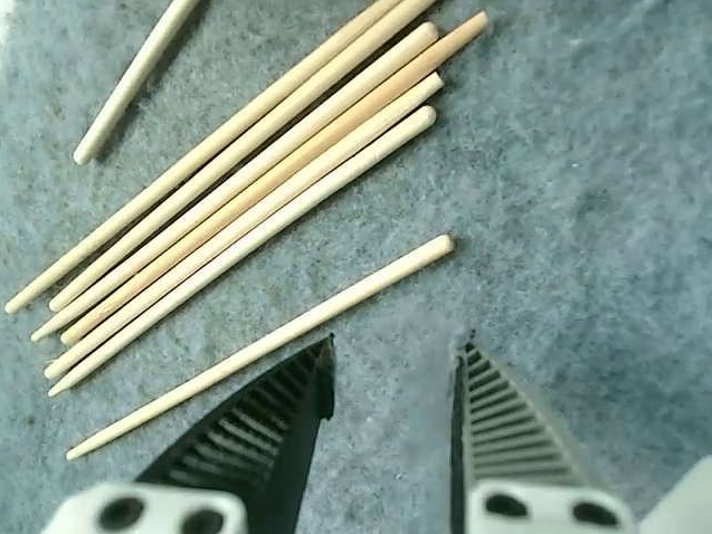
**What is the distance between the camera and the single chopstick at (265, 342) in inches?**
7.0

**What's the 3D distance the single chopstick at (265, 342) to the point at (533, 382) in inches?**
3.5

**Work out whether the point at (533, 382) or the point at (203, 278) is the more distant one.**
point at (203, 278)

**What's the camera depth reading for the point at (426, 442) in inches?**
6.7

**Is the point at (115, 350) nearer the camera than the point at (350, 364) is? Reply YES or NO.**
NO

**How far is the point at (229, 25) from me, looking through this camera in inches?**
6.0

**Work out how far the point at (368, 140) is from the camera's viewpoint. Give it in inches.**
5.8

